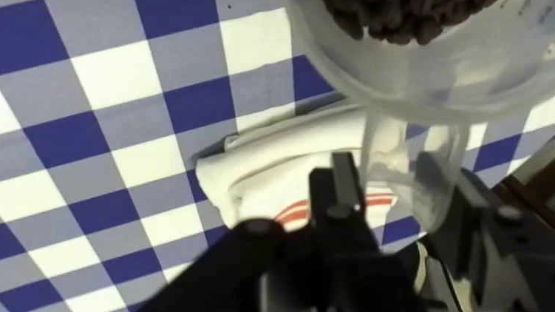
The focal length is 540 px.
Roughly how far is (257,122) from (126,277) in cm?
19.2

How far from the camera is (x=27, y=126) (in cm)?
32.8

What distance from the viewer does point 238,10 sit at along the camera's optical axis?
311mm

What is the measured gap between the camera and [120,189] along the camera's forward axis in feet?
1.276

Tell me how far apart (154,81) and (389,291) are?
10.34 inches

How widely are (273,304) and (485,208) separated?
0.179 feet

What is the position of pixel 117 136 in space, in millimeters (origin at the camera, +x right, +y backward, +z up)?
(-104, -353, 13)

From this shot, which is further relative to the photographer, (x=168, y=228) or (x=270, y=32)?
(x=168, y=228)

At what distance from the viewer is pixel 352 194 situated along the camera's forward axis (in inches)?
5.53

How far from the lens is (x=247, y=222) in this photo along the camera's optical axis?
125mm

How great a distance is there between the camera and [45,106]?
1.054ft

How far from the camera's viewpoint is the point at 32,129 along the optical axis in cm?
33.2

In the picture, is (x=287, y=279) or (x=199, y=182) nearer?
(x=287, y=279)

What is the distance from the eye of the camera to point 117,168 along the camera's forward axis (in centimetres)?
37.4

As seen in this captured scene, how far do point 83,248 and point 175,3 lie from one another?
222 millimetres

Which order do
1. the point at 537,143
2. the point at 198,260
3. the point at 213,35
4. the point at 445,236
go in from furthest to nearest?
the point at 537,143
the point at 213,35
the point at 445,236
the point at 198,260

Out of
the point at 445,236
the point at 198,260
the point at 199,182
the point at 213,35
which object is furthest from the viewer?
the point at 199,182

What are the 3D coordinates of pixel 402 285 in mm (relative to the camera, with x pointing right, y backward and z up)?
(22, -97, -23)

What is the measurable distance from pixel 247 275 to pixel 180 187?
306mm

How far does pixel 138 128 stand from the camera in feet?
1.161

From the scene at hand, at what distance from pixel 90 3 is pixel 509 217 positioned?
0.783 ft

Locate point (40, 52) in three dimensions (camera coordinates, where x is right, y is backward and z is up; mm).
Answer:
(-129, -296, 56)

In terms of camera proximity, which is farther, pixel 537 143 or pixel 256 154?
pixel 537 143
